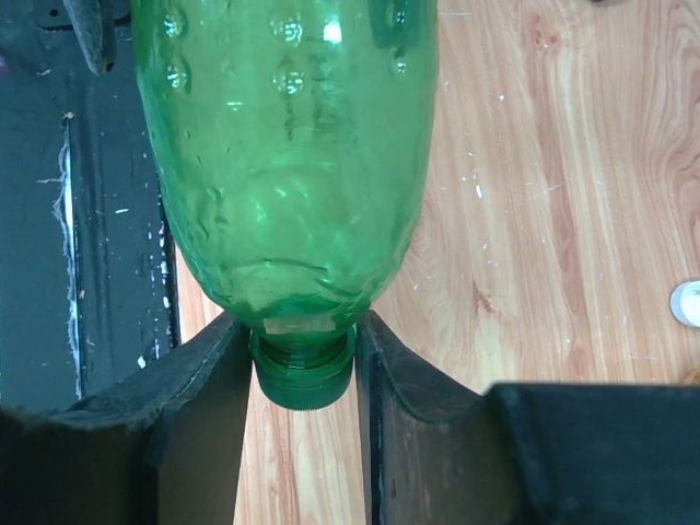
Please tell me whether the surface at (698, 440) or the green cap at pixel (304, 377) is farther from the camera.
green cap at pixel (304, 377)
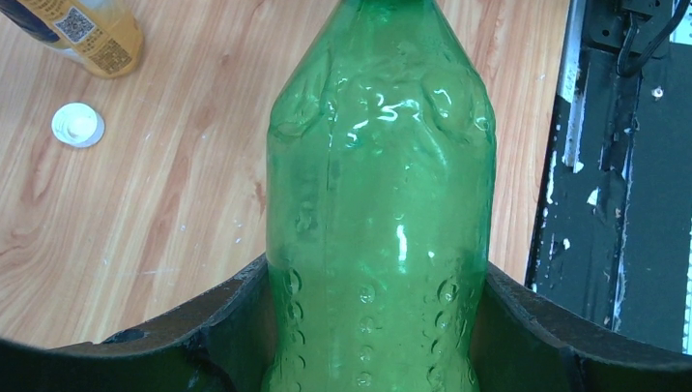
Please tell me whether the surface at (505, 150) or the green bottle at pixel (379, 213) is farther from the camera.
surface at (505, 150)
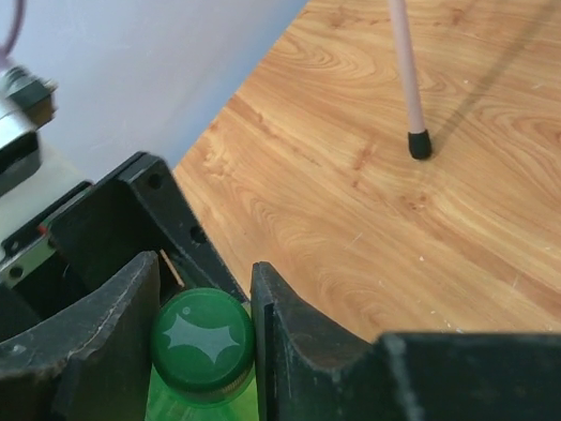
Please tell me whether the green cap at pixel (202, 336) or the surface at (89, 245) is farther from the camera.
surface at (89, 245)
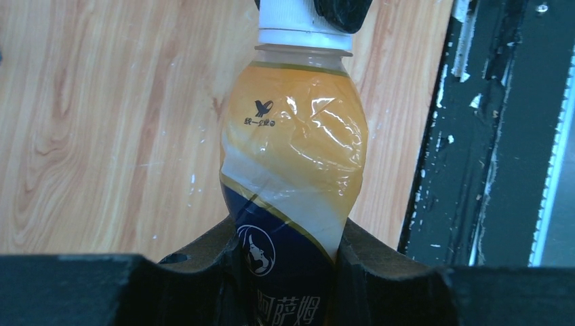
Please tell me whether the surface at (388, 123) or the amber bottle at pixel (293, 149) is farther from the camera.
surface at (388, 123)
